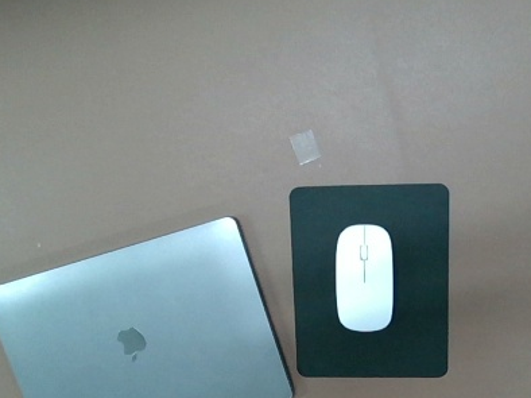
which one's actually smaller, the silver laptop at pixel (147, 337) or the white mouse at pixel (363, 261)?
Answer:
white mouse
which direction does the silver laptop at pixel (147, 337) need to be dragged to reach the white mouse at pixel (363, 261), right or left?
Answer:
right
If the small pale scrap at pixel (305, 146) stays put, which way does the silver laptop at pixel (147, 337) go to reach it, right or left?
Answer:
right
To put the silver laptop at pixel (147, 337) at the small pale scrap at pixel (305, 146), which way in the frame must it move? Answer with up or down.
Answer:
up
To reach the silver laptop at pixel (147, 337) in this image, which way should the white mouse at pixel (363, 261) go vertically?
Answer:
down
